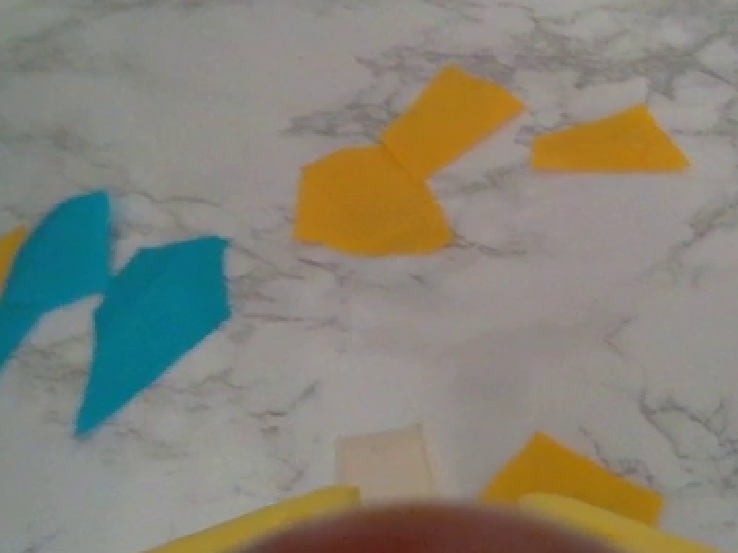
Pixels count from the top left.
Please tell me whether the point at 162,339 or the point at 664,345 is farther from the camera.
The point at 162,339 is further.
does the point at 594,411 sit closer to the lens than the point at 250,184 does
yes
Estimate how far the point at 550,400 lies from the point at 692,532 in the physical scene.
I get 6.6 centimeters.
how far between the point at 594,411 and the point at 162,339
18.7 centimeters or so.
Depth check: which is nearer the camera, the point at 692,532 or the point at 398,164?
The point at 692,532, by the look of it.
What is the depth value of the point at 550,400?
Depth: 28.7 centimeters.
